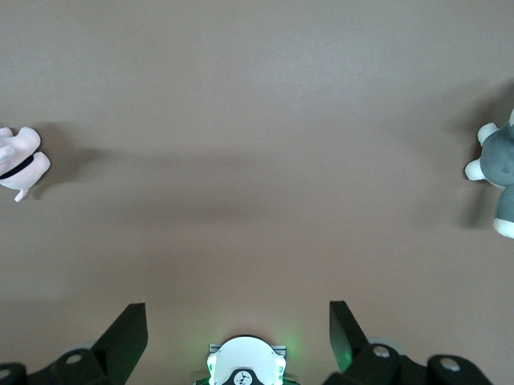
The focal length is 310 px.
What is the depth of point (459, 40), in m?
0.55
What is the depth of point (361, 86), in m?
0.58
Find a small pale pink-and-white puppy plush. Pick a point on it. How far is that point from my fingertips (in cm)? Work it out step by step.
Where the fingertips would meet: pixel (238, 306), depth ≈ 16.4 cm
Small pale pink-and-white puppy plush: pixel (24, 164), depth ≈ 57.9 cm
Ahead = object depth − fingertip depth = 57.9 − 16.4 = 41.5 cm
Right of the fingertips ≈ -43.0 cm
Down from the fingertips ≈ -11.4 cm
Straight-line distance = √(ahead² + right² + down²) = √(41.5² + (-43.0)² + (-11.4)²) = 60.8 cm
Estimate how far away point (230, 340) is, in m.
0.73
